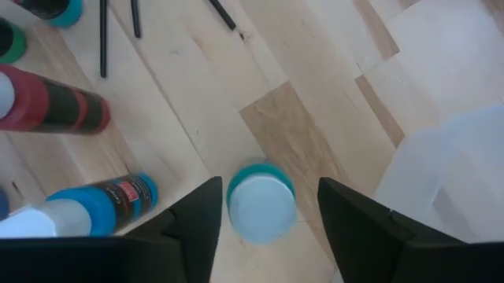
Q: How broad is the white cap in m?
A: 0.026 meters.
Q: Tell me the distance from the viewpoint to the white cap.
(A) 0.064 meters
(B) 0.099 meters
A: B
